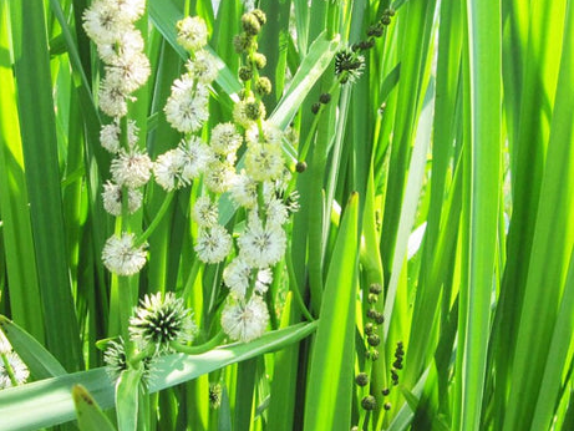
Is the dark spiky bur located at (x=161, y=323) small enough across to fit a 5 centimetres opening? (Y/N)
Y
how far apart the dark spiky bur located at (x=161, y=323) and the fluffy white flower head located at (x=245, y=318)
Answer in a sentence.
The dark spiky bur located at (x=161, y=323) and the fluffy white flower head located at (x=245, y=318) sit about 3.5 centimetres from each other.
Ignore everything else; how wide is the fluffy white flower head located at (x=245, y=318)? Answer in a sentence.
The width of the fluffy white flower head located at (x=245, y=318) is 1.6 centimetres.
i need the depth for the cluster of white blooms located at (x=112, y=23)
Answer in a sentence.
In camera coordinates, the cluster of white blooms located at (x=112, y=23) has a depth of 48.1 centimetres.
